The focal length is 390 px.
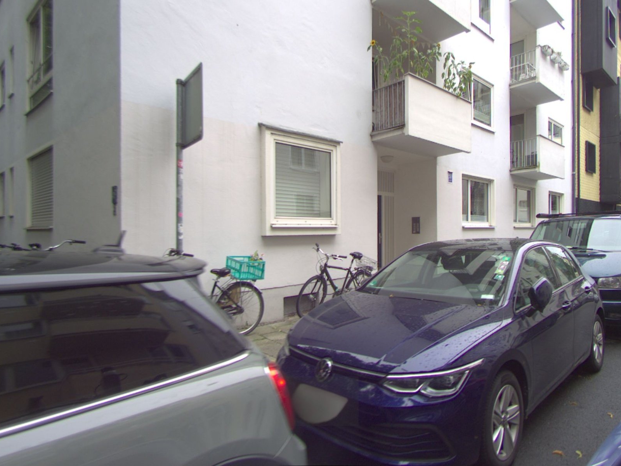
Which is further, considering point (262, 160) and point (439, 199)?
point (439, 199)

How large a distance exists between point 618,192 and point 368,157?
18413 millimetres

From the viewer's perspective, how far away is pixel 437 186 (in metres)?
9.12

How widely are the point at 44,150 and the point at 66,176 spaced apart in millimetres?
1719

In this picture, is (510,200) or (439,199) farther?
(510,200)

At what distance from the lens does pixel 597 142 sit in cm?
1838

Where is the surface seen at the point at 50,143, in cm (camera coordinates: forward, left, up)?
(678, 445, 147)

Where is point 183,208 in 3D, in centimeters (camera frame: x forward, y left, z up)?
(513, 166, 31)

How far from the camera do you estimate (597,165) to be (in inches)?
726

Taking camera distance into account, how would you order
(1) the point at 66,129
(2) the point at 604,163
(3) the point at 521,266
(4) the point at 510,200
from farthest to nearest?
(2) the point at 604,163 → (4) the point at 510,200 → (1) the point at 66,129 → (3) the point at 521,266

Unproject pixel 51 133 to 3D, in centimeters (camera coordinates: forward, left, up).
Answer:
(677, 443, 165)

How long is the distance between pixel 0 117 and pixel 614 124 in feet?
82.2

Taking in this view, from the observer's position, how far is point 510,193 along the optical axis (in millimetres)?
11835

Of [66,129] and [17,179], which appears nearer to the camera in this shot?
[66,129]

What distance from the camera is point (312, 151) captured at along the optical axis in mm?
6964

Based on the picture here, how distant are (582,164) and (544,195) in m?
4.73

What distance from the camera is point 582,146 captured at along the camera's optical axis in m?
16.9

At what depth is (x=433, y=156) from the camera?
9051 millimetres

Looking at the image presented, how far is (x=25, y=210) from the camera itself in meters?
8.13

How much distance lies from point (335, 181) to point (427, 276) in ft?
8.94

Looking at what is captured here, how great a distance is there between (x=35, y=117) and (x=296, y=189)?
206 inches

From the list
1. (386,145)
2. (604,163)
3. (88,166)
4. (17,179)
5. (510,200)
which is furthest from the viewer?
(604,163)

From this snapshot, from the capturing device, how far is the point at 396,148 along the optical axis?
8150 mm
